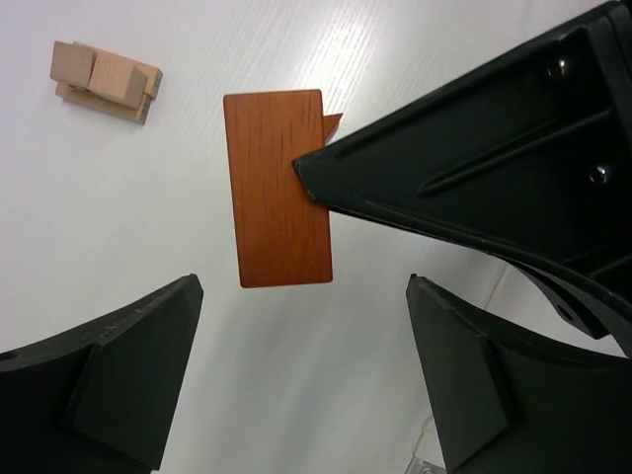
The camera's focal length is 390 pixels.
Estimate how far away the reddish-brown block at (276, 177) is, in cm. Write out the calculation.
Physical size: about 5.8 cm
Edge pixels: (272, 93), (283, 284)
Size in the image = sqrt((283 - 272)^2 + (284 - 93)^2) = 191 px
Distance = focal length * physical size / size in the image = 390 * 5.8 / 191 = 11.8 cm
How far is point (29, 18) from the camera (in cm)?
34.0
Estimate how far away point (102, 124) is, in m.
0.349
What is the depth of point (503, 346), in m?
0.079
